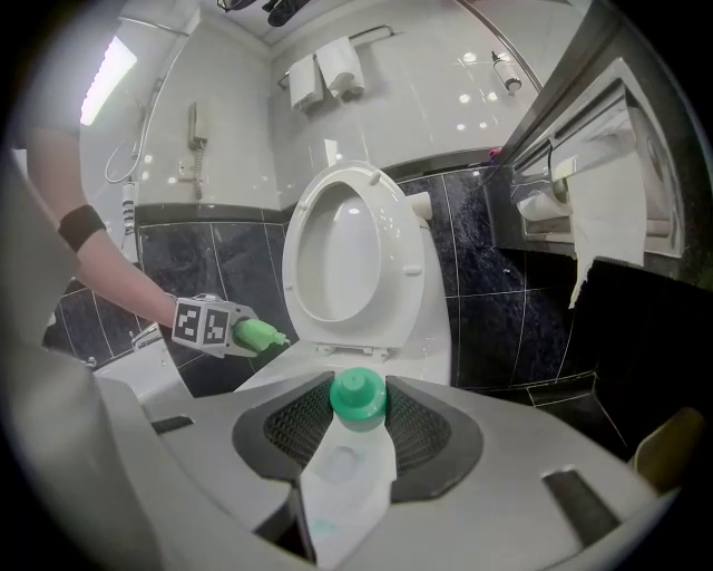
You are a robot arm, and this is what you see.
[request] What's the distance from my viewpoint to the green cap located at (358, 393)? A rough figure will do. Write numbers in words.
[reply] Three inches
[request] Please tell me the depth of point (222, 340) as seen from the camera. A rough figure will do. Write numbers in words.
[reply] Nine inches
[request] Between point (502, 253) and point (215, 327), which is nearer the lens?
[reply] Point (215, 327)
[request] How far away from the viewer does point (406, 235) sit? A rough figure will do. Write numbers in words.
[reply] Eleven inches
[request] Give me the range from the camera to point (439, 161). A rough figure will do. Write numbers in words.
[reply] Seventeen inches
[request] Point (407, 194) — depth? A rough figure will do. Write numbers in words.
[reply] Nineteen inches
